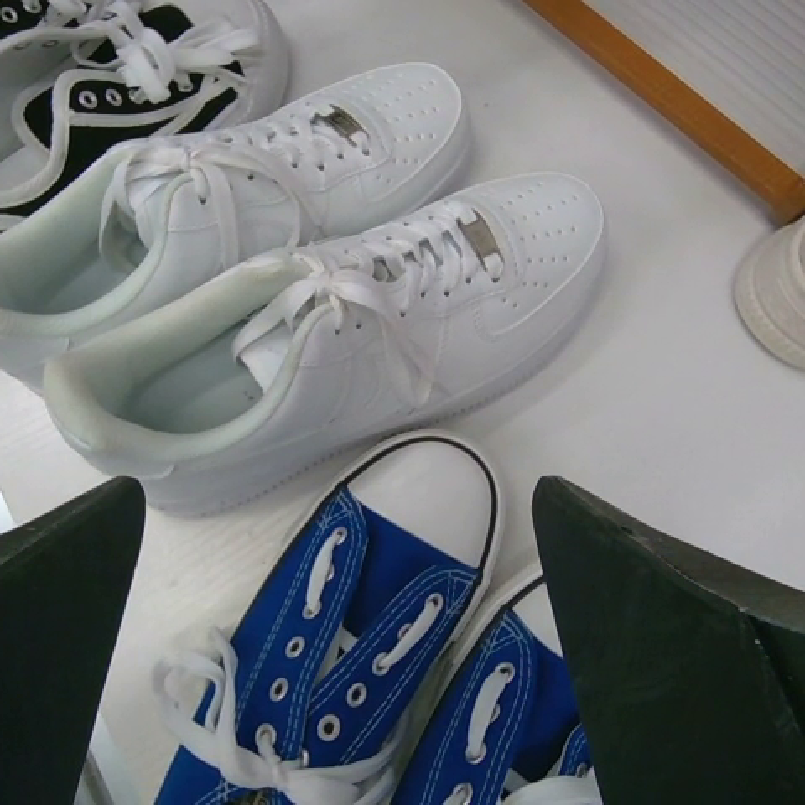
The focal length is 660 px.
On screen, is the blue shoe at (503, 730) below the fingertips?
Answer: Yes.
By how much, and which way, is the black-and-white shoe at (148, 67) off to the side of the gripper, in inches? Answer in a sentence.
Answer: The TCP must translate sideways to align with the black-and-white shoe at (148, 67), by 3.7 inches to the left.
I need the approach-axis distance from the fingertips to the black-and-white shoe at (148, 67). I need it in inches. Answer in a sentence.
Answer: Only counting the approach direction, the black-and-white shoe at (148, 67) is forward of the fingertip plane by 9.8 inches.
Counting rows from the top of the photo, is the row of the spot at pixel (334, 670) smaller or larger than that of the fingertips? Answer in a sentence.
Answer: The row number is larger for the spot at pixel (334, 670).
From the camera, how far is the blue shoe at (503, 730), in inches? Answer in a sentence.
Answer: The blue shoe at (503, 730) is at a depth of 10.0 inches.
